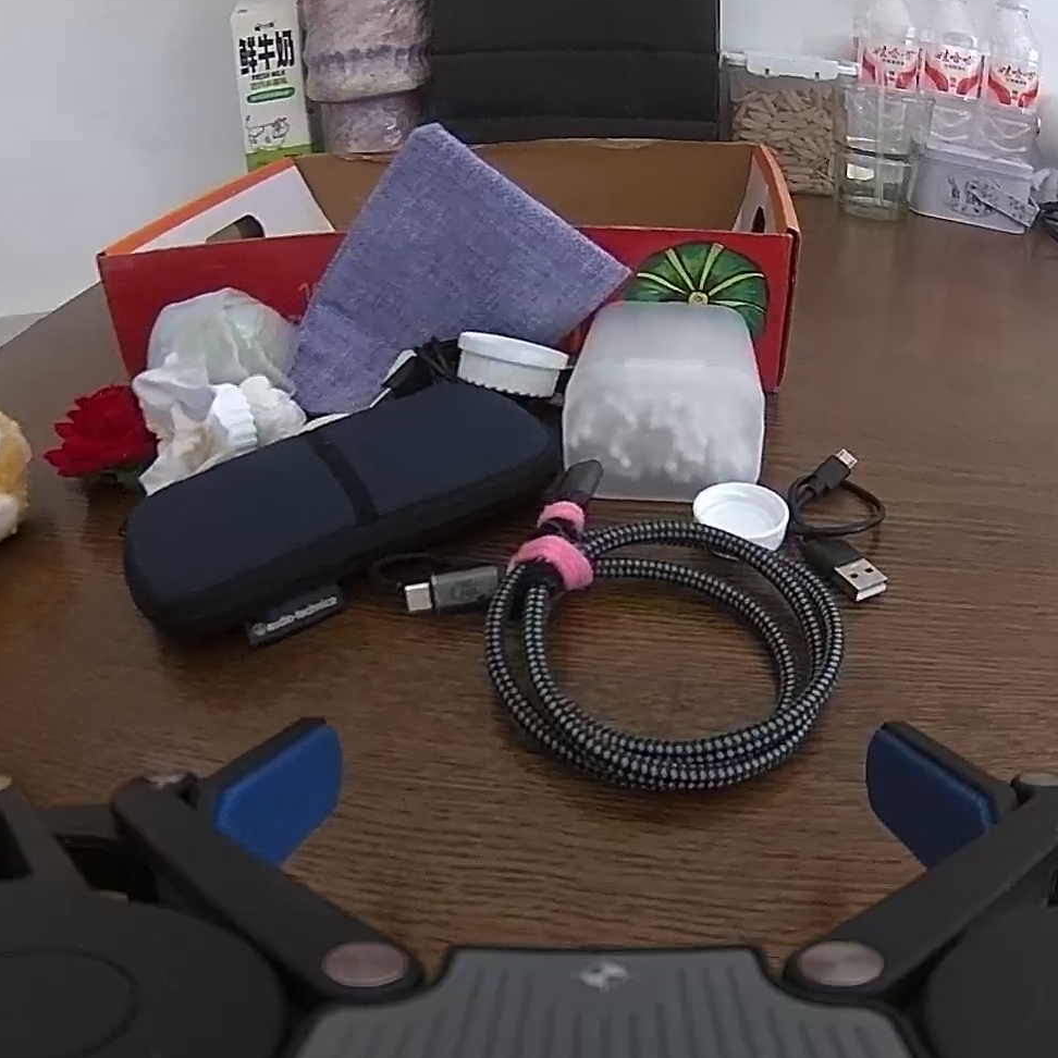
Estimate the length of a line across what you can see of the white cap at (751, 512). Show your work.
Actual span ≈ 3.1 cm
Edge pixels: (698, 492), (788, 527)
Apparent span = sqrt((788 - 698)^2 + (527 - 492)^2) = 97 px
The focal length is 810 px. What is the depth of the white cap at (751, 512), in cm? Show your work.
Distance = focal length * actual span / apparent span = 810 * 3.1 / 97 = 25.9 cm
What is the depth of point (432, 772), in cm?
18.5
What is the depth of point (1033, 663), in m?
0.208
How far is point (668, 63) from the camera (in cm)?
59.9
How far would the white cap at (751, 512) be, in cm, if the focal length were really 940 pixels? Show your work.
Distance = focal length * actual span / apparent span = 940 * 3.1 / 97 = 30.0 cm
